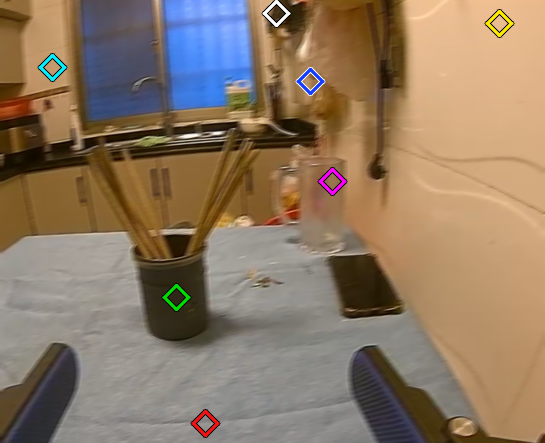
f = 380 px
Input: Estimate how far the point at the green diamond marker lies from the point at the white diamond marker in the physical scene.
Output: ~1544 mm.
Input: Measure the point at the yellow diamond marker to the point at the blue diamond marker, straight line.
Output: ~970 mm.
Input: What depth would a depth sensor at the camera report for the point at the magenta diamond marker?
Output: ~592 mm.
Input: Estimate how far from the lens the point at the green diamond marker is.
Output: ~378 mm.
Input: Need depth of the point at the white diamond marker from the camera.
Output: ~1533 mm.
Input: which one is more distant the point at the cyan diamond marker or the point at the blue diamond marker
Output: The point at the cyan diamond marker.
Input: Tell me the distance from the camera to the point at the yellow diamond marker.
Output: ~352 mm.
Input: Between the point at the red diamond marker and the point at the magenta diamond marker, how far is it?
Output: ~415 mm.
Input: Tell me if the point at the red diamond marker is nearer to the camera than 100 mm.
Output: Nope.
